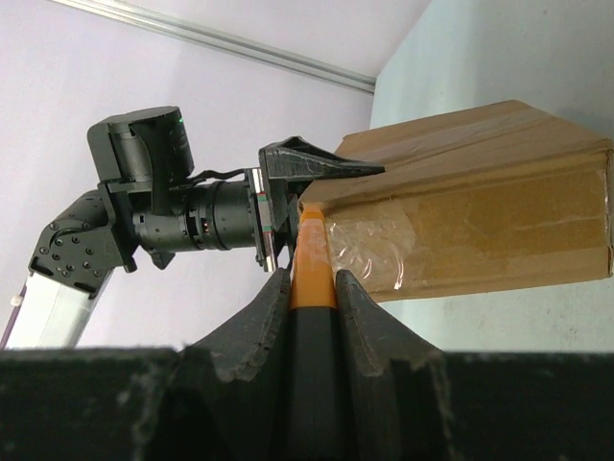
Point (548, 80) appears at a camera distance of 371 millimetres.
The direct distance between point (542, 212) and point (548, 80) works out to 227 millimetres.
In this image, the depth of point (226, 102) is roughly 944 millimetres.
Of point (2, 140) and point (542, 212), the more distant from the viewpoint is point (2, 140).
Point (353, 293) sits 118 millimetres from the camera.
The image puts point (224, 183) at a depth of 332 millimetres.
Taking depth into account, point (353, 293) and point (224, 183) are 235 millimetres apart.
